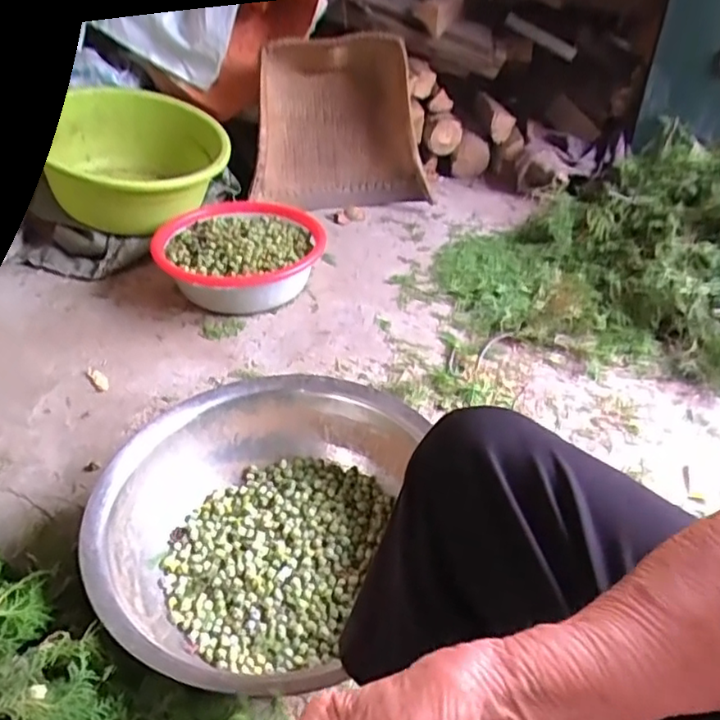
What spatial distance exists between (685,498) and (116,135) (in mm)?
1435

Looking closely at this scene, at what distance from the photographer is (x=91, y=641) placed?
2.015 ft

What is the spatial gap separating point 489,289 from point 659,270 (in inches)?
13.29

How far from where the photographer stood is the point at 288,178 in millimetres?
1597

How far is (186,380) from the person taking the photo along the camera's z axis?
1.123 m

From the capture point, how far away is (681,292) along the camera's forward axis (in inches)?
47.94

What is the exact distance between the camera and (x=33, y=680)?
55.9cm

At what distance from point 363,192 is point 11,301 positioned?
0.871 metres

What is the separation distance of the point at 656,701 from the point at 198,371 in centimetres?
97.4

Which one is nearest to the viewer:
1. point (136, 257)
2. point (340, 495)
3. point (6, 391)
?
point (340, 495)

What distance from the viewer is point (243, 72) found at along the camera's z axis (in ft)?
4.779

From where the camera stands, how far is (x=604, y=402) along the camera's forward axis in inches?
43.26

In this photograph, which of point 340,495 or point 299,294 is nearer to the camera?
point 340,495

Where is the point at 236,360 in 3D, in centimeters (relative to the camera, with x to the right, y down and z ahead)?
(-23.3, 0.1, 117.0)

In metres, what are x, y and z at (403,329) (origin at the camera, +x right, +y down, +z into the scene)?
(0.089, -0.062, 1.255)

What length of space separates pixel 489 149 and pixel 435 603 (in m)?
1.519

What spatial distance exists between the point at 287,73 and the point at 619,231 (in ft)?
2.797

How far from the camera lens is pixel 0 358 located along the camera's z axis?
3.750 feet

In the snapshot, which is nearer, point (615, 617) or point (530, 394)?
point (615, 617)

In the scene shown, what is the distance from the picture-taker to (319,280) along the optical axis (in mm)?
1382

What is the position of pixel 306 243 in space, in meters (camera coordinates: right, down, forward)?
(-0.115, -0.250, 1.325)

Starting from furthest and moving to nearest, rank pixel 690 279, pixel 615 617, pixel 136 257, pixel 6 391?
pixel 136 257 → pixel 690 279 → pixel 6 391 → pixel 615 617

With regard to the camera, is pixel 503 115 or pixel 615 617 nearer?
pixel 615 617
